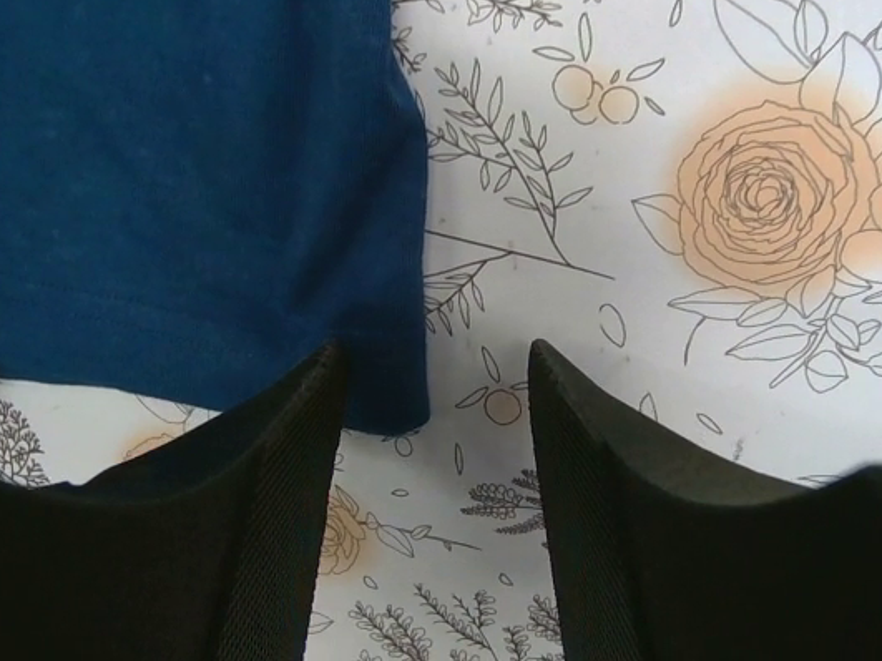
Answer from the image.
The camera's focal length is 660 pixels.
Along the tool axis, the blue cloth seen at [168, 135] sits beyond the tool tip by five centimetres.
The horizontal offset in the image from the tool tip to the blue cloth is seven centimetres to the left.
